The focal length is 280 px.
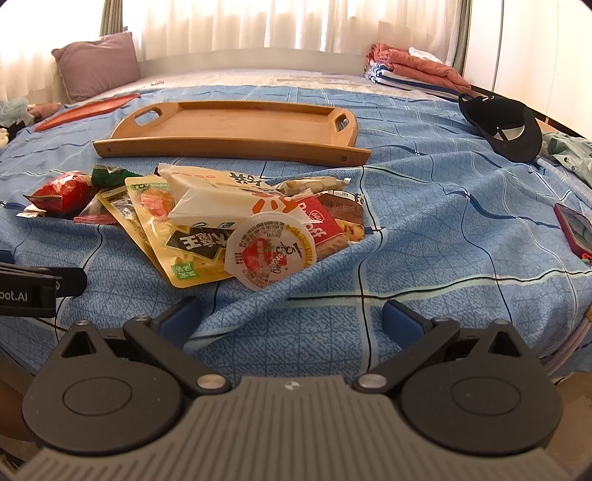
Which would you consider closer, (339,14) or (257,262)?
(257,262)

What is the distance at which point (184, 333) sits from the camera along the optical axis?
0.353ft

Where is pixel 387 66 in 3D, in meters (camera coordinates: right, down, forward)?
(0.482, -0.878, 1.173)

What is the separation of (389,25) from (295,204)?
6.072 ft

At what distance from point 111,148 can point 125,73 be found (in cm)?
155.8

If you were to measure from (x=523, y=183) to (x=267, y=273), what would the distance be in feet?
1.362

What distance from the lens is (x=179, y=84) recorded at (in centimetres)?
99.7

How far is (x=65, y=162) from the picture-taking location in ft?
0.990

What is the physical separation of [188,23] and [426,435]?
2014mm

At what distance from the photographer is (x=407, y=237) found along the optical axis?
0.177m

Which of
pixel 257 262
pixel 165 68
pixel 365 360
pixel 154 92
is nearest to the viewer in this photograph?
pixel 365 360

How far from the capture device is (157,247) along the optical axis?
15.4cm

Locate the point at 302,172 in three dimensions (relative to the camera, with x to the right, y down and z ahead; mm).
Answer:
(9, -69, 293)

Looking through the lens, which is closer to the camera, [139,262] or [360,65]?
[139,262]

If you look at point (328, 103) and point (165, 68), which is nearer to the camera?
point (328, 103)

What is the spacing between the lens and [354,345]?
13.5cm

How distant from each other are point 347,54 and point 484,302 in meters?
1.778

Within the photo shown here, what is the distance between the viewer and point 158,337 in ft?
0.241

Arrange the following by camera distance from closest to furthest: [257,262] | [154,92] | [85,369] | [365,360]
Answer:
[85,369] → [365,360] → [257,262] → [154,92]

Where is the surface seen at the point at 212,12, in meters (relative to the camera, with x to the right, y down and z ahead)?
(-0.511, -1.418, 1.255)

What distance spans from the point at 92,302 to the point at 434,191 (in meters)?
0.333

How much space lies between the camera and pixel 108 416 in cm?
3.7

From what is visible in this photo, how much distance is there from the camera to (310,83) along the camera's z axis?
1012mm
